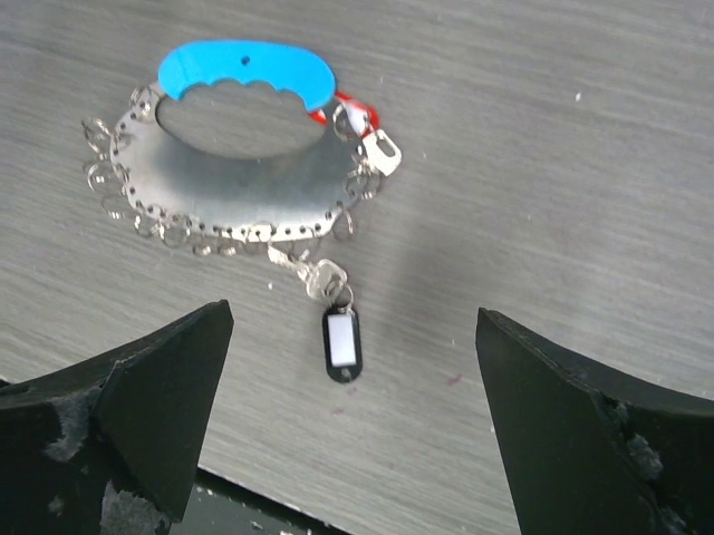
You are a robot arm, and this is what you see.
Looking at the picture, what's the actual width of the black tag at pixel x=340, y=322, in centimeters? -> 2.1
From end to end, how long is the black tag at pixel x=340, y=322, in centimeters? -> 4.7
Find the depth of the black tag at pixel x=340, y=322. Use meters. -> 0.262
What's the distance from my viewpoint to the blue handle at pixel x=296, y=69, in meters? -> 0.263
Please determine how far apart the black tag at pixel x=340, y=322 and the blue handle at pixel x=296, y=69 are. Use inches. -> 6.1
